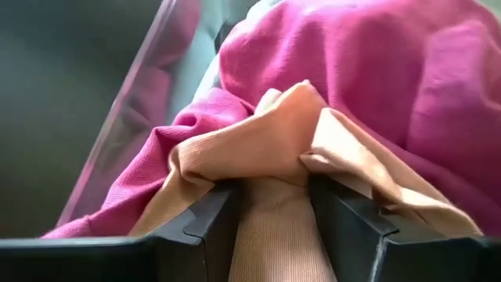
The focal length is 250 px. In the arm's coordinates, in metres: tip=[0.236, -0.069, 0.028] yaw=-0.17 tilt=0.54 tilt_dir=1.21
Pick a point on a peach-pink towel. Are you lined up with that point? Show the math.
Peach-pink towel: at (275, 157)
Going straight down, the gripper lands at: (279, 184)
Offset right in the picture ≈ -0.006 m
Offset up in the picture ≈ 0.009 m
Picture right, in the arm's axes = (cos(yaw), sin(yaw)) = (cos(-0.17), sin(-0.17)) = (0.986, -0.169)
Picture up, in the arm's axes = (-sin(yaw), cos(yaw)) = (0.169, 0.986)
Move = offset right × picture right + offset up × picture up = -0.006 × (0.986, -0.169) + 0.009 × (0.169, 0.986) = (-0.004, 0.010) m
Target = tip + move = (0.236, -0.069) + (-0.004, 0.010) = (0.232, -0.059) m
Distance to move = √((-0.004)² + 0.010²) = 0.011 m
Lined up (within 0.02 m)? 0.011 < 0.02, so yes
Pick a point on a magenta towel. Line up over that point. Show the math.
Magenta towel: at (375, 70)
Going straight down, the gripper lands at: (279, 184)
Offset right in the picture ≈ 0.037 m
Offset up in the picture ≈ 0.046 m
Picture right, in the arm's axes = (cos(yaw), sin(yaw)) = (cos(-0.17), sin(-0.17)) = (0.986, -0.169)
Picture up, in the arm's axes = (-sin(yaw), cos(yaw)) = (0.169, 0.986)
Move = offset right × picture right + offset up × picture up = 0.037 × (0.986, -0.169) + 0.046 × (0.169, 0.986) = (0.044, 0.039) m
Target = tip + move = (0.236, -0.069) + (0.044, 0.039) = (0.280, -0.030) m
Distance to move = √(0.044² + 0.039²) = 0.059 m
Lined up before the move (within 0.02 m)? 0.059 ≥ 0.02, so no
